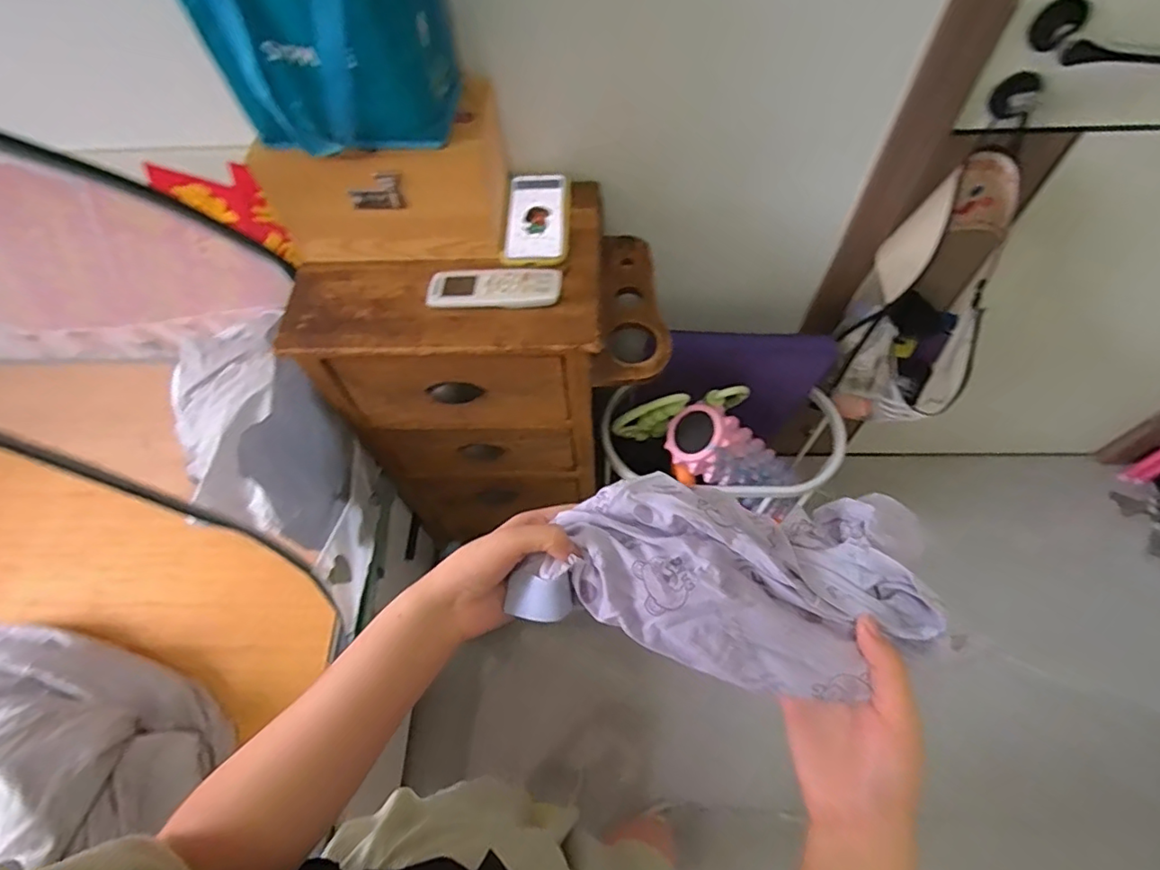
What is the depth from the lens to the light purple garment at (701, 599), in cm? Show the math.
Opposite edges: (509, 577), (946, 622)
True size parallel to the image plane ≈ 26.8 cm
Size in the image = √((946 - 509)² + (622 - 577)²) = 439 px
Focal length ≈ 570 px
Depth = focal length × true size / size in the image = 570 × 26.8 / 439 = 34.8 cm
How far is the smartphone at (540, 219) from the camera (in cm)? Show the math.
Opposite edges: (536, 174), (536, 265)
True size parallel to the image plane ≈ 12.1 cm
Size in the image = 265 - 174 = 91 px
Depth = focal length × true size / size in the image = 570 × 12.1 / 91 = 75.8 cm
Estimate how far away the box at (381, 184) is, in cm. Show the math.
Opposite edges: (247, 165), (509, 166)
True size parallel to the image plane ≈ 32.8 cm
Size in the image = √((509 - 247)² + (166 - 165)²) = 262 px
Depth = focal length × true size / size in the image = 570 × 32.8 / 262 = 71.4 cm
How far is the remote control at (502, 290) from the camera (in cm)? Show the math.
Opposite edges: (427, 288), (562, 288)
True size parallel to the image plane ≈ 16.5 cm
Size in the image = 562 - 427 = 135 px
Depth = focal length × true size / size in the image = 570 × 16.5 / 135 = 69.7 cm
